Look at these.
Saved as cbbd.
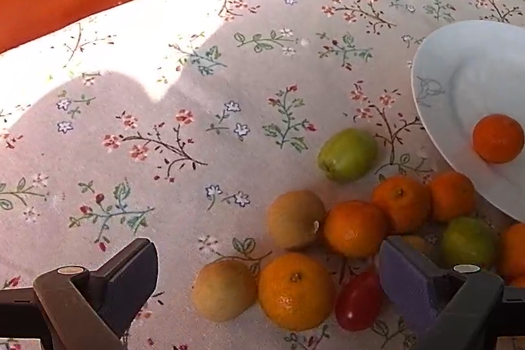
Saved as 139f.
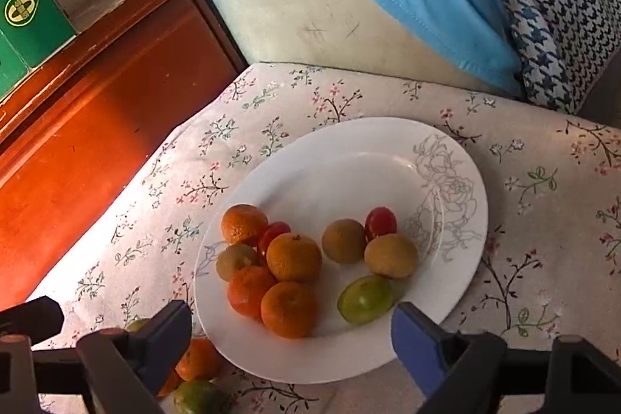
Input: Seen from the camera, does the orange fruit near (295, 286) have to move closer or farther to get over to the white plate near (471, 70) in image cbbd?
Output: farther
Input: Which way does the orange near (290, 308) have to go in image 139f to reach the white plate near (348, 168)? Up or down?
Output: up
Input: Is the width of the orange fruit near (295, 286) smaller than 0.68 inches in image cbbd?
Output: no
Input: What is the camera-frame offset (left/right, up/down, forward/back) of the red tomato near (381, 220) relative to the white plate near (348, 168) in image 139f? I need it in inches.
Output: 0.4 to the right, 1.4 down, 2.6 back
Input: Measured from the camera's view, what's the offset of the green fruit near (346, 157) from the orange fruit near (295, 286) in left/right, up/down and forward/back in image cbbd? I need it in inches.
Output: 1.2 to the right, 1.9 up, 2.4 forward
